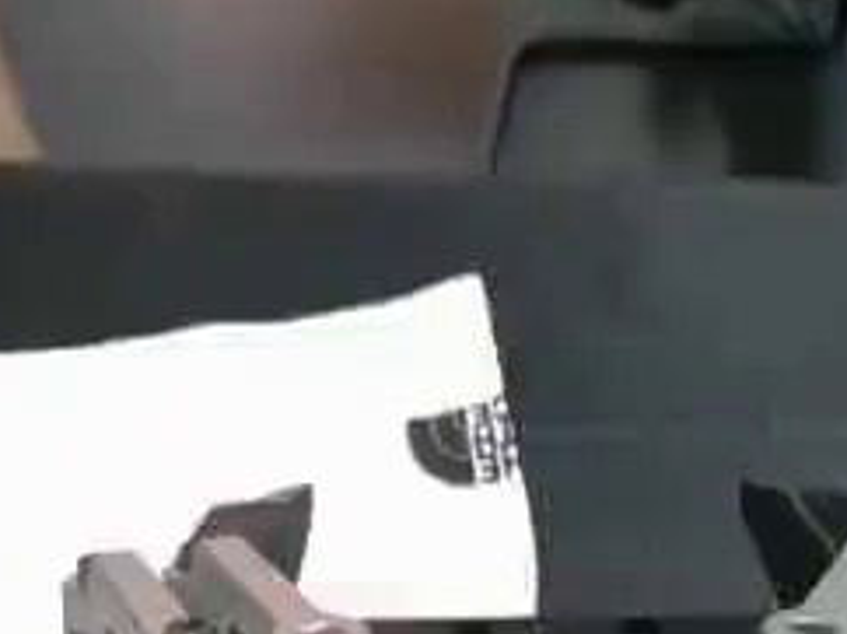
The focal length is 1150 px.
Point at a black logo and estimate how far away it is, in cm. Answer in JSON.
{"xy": [463, 439], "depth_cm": 29.5}
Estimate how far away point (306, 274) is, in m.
0.349
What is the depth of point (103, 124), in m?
1.987
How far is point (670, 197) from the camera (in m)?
0.368
